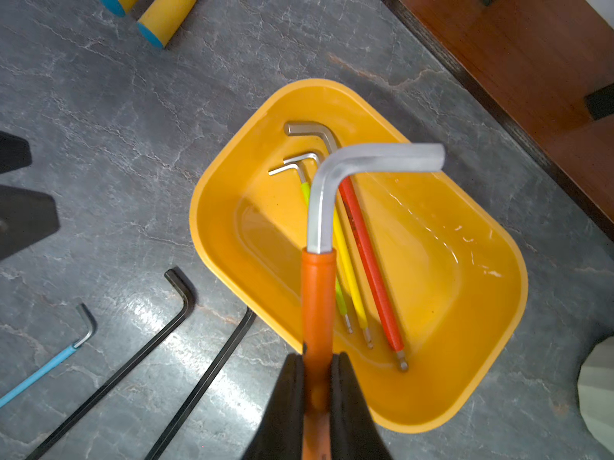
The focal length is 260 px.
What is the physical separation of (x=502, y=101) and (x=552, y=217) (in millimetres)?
123

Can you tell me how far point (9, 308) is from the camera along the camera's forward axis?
23.9 cm

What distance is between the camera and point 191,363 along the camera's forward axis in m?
0.242

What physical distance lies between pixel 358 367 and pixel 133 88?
1.072 feet

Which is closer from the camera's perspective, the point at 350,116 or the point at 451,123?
the point at 350,116

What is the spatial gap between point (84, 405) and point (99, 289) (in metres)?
0.094

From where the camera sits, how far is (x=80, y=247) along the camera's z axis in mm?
243

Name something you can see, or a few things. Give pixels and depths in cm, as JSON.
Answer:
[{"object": "storage box", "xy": [440, 286], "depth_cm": 25.0}]

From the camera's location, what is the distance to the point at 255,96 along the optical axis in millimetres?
256

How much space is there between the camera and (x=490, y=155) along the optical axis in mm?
261

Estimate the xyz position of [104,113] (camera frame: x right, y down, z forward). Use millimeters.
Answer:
(-194, -105, 249)

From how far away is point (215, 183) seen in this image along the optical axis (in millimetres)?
197

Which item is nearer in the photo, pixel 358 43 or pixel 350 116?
pixel 350 116

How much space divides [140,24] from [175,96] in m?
0.059

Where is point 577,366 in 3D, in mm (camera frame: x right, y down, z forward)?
(274, 129, 258)

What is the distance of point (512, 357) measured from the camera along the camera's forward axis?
25.5cm

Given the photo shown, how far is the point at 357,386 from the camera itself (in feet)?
0.256

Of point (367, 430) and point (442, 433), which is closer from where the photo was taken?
point (367, 430)
